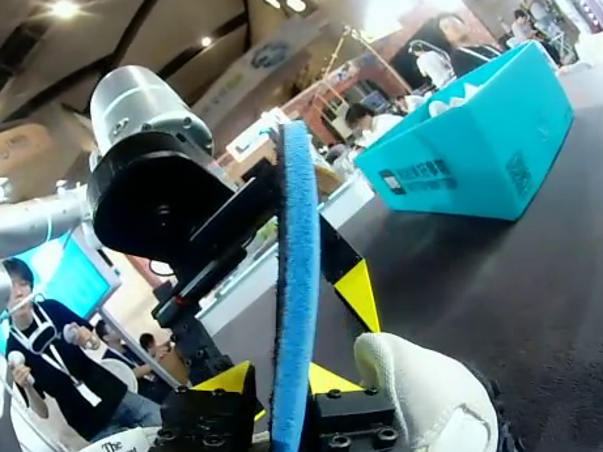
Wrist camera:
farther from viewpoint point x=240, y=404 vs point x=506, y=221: point x=506, y=221
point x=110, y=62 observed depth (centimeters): 400.8
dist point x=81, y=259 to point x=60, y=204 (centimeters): 96.8
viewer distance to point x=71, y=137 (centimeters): 368.8
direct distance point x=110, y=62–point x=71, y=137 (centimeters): 187.3
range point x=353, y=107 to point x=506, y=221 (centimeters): 223.9
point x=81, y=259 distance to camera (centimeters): 108.5
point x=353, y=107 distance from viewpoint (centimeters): 223.5
